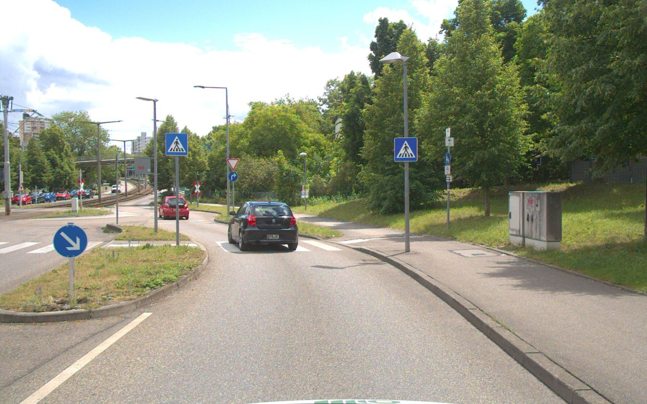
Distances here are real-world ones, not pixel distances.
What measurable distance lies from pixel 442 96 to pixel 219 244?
9.69 meters

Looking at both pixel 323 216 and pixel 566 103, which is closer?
pixel 566 103

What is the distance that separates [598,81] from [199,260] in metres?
9.18

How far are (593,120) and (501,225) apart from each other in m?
5.66

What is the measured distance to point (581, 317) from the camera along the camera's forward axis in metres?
6.38

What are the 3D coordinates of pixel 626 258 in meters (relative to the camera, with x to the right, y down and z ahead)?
(5.47, 1.05, 10.00)

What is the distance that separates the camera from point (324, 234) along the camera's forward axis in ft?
67.8

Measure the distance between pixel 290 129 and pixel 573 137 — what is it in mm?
49962

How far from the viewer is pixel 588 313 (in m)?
6.55

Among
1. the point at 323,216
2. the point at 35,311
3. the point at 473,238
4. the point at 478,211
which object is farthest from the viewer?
the point at 323,216

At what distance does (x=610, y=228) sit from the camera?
1425 cm

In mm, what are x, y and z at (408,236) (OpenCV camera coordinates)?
(2833, 1269, 19248)

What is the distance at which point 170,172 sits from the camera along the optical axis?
200 ft

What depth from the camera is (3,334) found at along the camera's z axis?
6.00 meters

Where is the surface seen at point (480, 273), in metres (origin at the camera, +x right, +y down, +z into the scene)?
(2.80, 1.33, 10.05)

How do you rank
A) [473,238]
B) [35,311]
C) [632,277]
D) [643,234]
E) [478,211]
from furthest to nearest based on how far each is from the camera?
[478,211]
[473,238]
[643,234]
[632,277]
[35,311]

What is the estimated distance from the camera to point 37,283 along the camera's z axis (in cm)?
858

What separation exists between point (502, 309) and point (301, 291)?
11.2 ft

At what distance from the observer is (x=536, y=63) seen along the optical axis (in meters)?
12.9

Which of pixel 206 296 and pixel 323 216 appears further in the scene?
pixel 323 216

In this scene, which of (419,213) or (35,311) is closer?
(35,311)

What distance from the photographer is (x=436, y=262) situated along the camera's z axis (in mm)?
12015

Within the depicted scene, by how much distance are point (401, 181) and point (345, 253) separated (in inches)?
464
